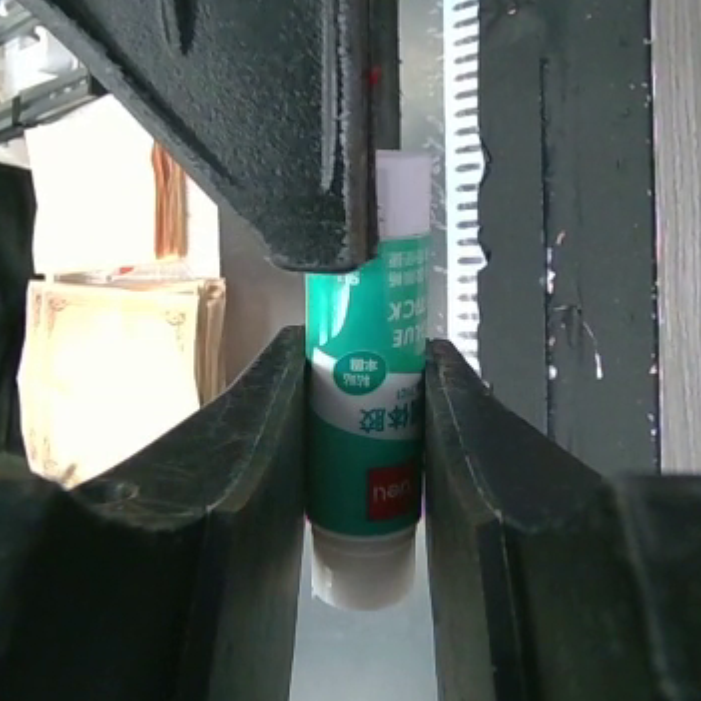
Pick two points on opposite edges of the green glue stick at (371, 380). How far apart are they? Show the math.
Actual size ≈ 1.7 cm
Edges: (311, 378), (423, 382)
Size in pixels = √((423 - 311)² + (382 - 378)²) = 112 px
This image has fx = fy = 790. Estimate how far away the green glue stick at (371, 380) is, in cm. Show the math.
Depth = focal length · actual size / size in pixels = 790 · 1.7 / 112 = 12.0 cm
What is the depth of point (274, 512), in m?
0.093
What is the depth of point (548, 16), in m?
0.430
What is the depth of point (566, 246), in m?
0.422
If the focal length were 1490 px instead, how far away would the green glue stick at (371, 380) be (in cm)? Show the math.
Depth = focal length · actual size / size in pixels = 1490 · 1.7 / 112 = 22.6 cm
